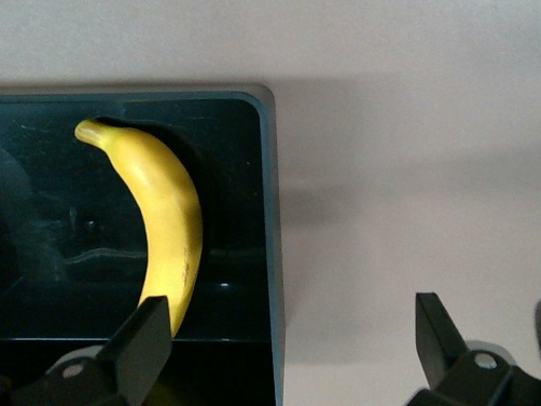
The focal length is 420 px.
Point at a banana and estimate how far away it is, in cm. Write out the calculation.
Position in the image: (158, 181)
Edge pixels: (122, 127), (188, 302)
Size in pixels = √((188 - 122)² + (302 - 127)²) = 187 px
True size ≈ 12.9 cm
Depth = focal length · true size / size in pixels = 420 · 12.9 / 187 = 29.0 cm
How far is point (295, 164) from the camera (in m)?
0.31
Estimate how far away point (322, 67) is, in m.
0.29
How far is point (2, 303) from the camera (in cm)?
34.0
